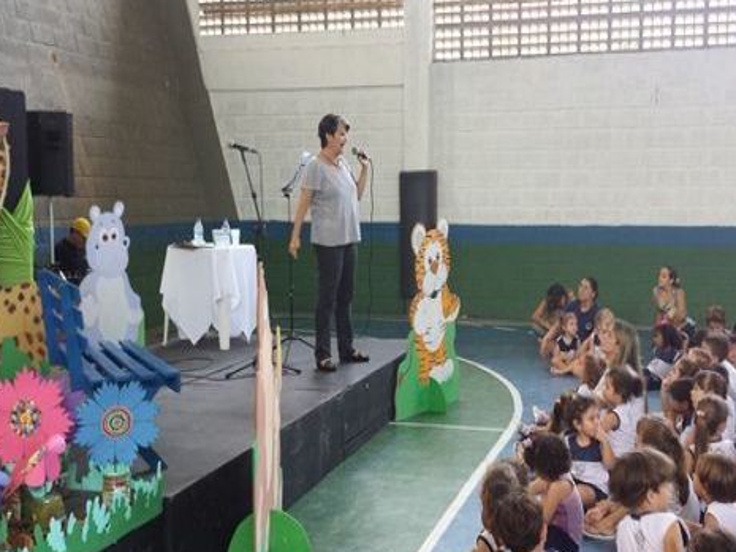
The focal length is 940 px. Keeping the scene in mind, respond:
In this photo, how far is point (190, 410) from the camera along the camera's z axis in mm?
4777

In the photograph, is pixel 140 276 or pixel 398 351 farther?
pixel 140 276

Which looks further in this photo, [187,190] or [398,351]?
[187,190]

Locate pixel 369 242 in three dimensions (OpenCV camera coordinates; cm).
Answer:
(2, -36, 1032)

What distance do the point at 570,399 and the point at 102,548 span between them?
2.09m

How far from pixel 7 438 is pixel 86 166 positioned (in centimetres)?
579

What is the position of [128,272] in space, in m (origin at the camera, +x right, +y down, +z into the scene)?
(-2.20, -0.03, 8.81)

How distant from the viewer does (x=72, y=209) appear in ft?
26.6

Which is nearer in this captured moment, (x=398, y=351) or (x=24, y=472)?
(x=24, y=472)

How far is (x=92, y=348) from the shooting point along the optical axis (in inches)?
138

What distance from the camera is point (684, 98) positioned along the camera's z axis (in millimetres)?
9211

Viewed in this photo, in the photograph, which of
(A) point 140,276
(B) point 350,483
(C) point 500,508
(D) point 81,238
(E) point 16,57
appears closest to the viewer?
(C) point 500,508

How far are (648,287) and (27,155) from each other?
20.8ft

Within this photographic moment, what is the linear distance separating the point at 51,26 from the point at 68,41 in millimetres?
273

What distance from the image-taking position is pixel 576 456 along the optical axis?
4181mm

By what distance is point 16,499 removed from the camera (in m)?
2.96

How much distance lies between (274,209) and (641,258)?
13.4ft

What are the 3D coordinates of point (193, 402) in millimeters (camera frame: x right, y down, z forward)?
(-915, 668, 4994)

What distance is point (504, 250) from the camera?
9.91 m

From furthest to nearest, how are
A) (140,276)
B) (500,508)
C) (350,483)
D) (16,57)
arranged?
(140,276) → (16,57) → (350,483) → (500,508)

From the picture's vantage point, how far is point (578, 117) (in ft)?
31.4

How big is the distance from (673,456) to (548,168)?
656 cm

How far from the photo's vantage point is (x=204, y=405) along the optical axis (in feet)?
16.1
